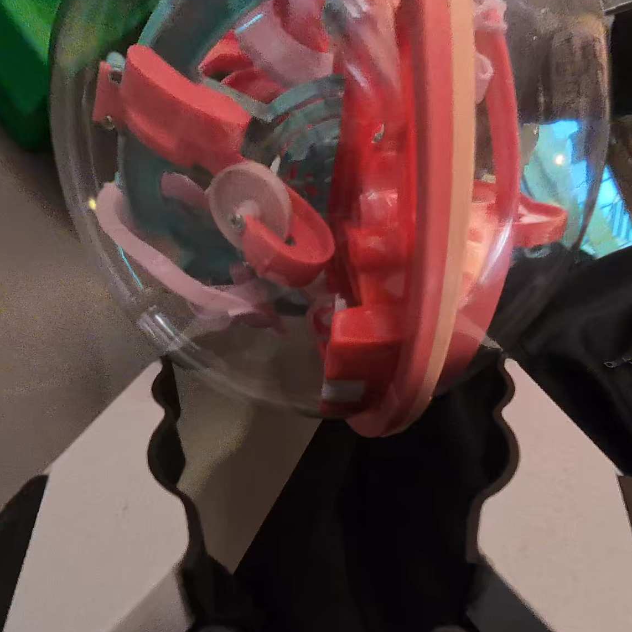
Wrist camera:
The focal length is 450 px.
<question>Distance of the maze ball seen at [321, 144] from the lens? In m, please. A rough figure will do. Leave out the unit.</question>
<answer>0.08</answer>
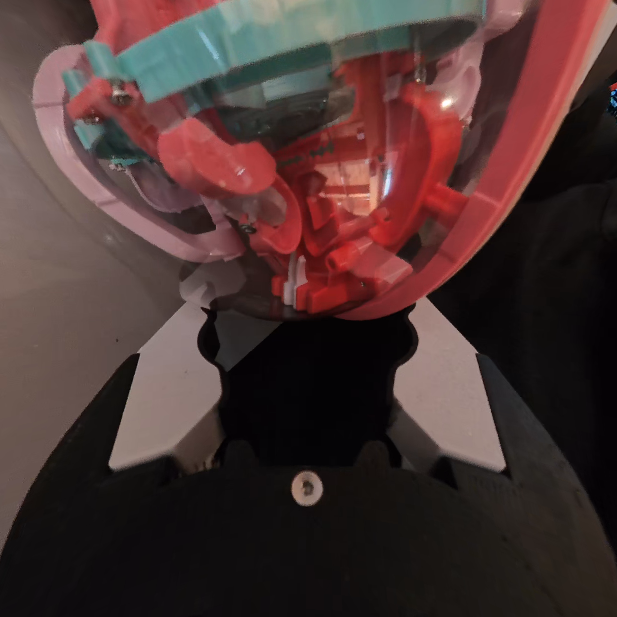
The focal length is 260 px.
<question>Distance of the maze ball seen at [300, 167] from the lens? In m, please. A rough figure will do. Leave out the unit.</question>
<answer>0.06</answer>
